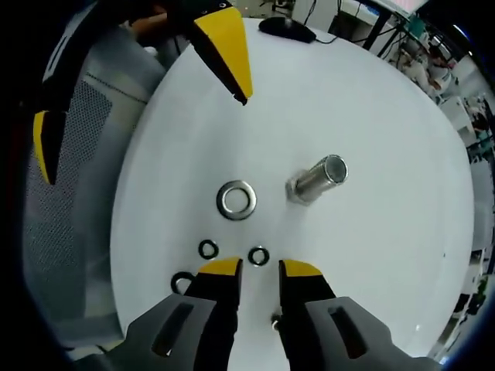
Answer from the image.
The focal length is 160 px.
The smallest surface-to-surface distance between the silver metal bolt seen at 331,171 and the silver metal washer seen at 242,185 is 3 cm.
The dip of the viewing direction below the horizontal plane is 78°.
